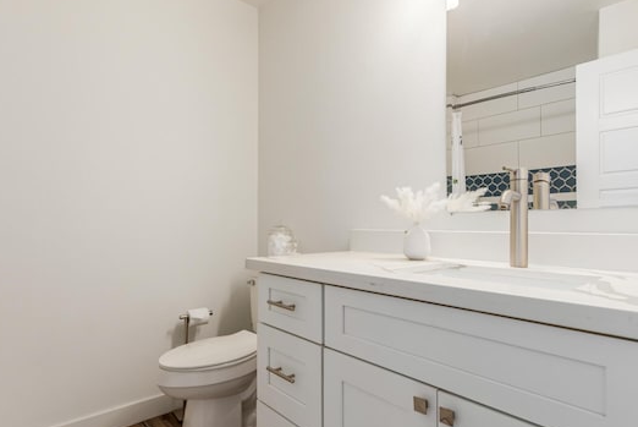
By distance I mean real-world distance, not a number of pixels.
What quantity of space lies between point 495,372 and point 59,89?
6.94 ft

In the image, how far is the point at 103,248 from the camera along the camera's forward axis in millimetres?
1930

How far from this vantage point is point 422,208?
1332mm

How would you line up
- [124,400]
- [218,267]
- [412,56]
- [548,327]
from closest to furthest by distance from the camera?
[548,327]
[412,56]
[124,400]
[218,267]

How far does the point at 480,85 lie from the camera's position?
1.39 metres

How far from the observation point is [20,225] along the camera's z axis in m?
1.72

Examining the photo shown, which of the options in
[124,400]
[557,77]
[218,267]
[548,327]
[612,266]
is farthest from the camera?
[218,267]

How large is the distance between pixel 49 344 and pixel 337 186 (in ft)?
5.04

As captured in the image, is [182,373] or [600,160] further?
[182,373]

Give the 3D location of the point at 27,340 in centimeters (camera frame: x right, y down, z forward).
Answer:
(-130, 57, 173)

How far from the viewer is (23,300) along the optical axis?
1722mm

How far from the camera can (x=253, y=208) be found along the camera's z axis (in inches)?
98.7

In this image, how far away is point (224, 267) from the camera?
92.6 inches

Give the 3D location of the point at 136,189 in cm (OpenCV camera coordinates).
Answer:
(-97, -13, 204)

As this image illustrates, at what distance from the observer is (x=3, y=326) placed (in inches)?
65.9

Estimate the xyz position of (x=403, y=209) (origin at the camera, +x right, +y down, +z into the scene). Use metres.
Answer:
(0.31, -0.01, 1.36)

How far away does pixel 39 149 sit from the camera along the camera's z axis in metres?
1.77

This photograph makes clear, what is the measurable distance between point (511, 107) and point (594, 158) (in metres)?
0.33

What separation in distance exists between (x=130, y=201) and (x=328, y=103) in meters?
1.16

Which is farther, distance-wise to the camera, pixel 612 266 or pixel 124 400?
pixel 124 400

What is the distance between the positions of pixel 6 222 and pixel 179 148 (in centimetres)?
85

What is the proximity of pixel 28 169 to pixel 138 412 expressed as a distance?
4.31ft

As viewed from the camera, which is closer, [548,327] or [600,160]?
[548,327]
